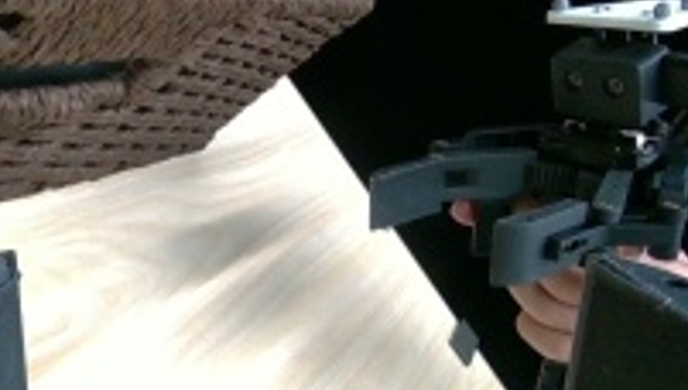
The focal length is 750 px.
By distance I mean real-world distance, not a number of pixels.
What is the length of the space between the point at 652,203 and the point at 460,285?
1.050 metres

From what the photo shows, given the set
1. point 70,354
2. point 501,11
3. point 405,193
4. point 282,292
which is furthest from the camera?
point 501,11

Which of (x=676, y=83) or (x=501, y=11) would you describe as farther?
(x=501, y=11)

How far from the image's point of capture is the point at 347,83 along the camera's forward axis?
1484mm

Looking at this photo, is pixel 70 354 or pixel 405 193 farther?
pixel 405 193

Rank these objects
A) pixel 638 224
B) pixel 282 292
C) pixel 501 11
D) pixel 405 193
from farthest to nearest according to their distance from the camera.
pixel 501 11 → pixel 282 292 → pixel 405 193 → pixel 638 224

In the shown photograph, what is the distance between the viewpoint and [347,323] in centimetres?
43.2

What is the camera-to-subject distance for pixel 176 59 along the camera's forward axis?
0.788 feet

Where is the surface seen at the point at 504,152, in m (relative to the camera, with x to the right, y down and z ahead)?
(0.070, -0.018, 0.345)

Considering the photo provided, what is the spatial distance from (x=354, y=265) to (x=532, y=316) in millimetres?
146

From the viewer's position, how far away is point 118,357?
271mm

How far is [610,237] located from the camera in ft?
0.937

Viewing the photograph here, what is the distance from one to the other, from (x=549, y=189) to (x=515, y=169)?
0.055 ft

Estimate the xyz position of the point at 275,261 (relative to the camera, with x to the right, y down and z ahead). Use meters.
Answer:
(-0.038, 0.037, 0.408)

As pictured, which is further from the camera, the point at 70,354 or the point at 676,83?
the point at 676,83

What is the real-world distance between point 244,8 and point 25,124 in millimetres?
77

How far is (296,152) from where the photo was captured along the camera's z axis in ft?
1.688

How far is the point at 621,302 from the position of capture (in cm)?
9.5

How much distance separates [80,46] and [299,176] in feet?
1.053

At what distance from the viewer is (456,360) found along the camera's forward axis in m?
0.525

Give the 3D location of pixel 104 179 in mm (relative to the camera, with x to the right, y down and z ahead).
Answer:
(-108, -7, 326)

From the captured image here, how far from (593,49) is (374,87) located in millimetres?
1132

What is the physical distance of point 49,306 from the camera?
0.848ft
